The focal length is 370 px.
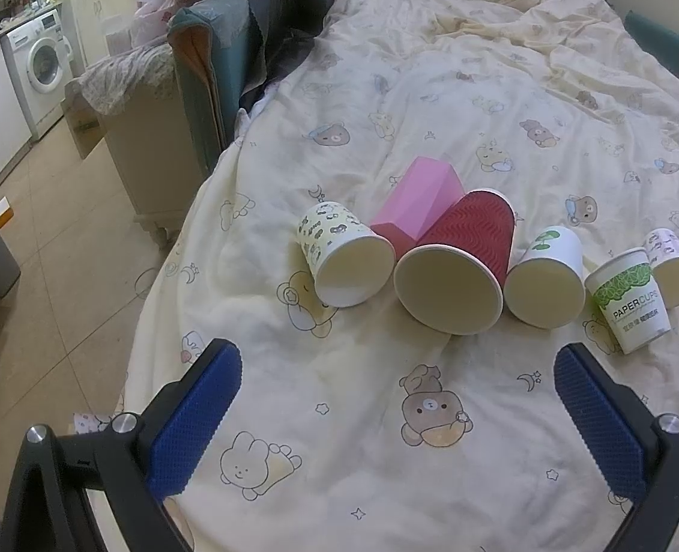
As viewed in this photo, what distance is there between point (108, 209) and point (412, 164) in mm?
1285

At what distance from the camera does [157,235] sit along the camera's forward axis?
1042 millimetres

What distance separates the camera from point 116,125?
27.37 inches

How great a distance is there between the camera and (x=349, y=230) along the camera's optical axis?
0.923ft

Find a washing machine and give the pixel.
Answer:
(43,66)

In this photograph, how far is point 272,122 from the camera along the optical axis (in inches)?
17.33

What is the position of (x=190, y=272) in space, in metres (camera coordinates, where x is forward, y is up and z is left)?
(0.284, 0.001, 0.122)

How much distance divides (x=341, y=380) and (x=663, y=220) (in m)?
0.450

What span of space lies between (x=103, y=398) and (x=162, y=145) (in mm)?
634

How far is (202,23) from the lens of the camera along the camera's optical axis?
0.375 metres

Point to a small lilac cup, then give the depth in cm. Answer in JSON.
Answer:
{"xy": [670, 262], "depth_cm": 25.5}

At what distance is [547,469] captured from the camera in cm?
20.5

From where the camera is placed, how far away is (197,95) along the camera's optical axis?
1.523 ft

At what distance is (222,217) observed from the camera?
32.8 centimetres

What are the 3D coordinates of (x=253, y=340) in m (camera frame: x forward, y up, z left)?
(0.278, -0.050, 0.067)

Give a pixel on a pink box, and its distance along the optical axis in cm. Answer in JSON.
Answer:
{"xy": [422, 195], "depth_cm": 32.9}

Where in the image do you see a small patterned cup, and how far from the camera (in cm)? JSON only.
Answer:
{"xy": [344, 251], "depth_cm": 27.5}

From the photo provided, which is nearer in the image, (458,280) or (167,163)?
(458,280)

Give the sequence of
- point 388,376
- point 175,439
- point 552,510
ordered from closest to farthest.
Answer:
point 175,439, point 552,510, point 388,376

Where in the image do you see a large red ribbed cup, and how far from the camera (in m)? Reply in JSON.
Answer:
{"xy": [457, 265], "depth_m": 0.245}

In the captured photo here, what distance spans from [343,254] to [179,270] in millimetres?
136

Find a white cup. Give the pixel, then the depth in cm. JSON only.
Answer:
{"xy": [547, 276], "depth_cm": 25.8}

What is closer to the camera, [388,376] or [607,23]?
[388,376]
